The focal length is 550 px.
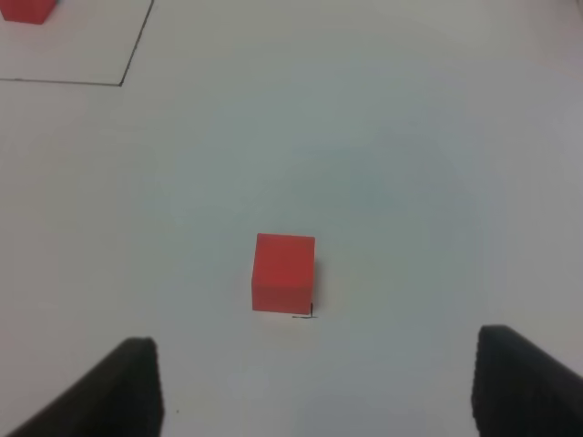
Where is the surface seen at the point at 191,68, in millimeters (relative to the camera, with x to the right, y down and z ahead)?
(-98, -145, 537)

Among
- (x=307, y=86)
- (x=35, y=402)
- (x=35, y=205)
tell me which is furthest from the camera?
(x=307, y=86)

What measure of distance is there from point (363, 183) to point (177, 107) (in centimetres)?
18.3

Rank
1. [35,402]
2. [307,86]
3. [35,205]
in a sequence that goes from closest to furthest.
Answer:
[35,402] < [35,205] < [307,86]

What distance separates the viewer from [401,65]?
55.9cm

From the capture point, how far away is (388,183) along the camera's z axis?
46.5 centimetres

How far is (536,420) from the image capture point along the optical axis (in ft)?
0.30

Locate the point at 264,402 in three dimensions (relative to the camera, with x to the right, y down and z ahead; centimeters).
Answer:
(-1.8, 11.5, 34.9)

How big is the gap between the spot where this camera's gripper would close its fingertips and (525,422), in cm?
4.5

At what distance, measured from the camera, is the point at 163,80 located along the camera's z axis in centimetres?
52.6

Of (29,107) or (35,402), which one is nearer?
(35,402)

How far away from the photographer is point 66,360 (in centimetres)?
35.8

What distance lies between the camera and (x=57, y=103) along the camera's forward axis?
1.641ft

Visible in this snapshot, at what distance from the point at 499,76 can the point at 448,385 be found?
335mm

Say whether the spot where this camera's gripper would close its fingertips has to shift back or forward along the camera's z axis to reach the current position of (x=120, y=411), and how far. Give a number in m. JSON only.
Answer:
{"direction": "back", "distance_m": 0.024}

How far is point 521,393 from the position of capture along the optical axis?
0.10 meters

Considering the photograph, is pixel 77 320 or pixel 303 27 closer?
pixel 77 320

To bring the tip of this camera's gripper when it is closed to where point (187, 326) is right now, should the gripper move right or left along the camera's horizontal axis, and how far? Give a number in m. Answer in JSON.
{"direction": "left", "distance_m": 0.075}

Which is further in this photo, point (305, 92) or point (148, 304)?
point (305, 92)

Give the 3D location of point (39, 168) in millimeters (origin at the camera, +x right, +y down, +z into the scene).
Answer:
(-206, -41, 454)

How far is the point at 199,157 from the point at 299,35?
19.5 centimetres

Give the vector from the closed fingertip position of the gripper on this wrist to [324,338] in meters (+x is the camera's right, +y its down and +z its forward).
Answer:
(0.019, 0.051, 0.259)

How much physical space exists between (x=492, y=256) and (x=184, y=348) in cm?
23.9

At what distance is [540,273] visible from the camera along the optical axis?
0.42 meters

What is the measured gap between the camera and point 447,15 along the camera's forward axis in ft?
2.01

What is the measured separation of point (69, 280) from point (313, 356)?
17.9 cm

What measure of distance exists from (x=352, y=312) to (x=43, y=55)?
15.25 inches
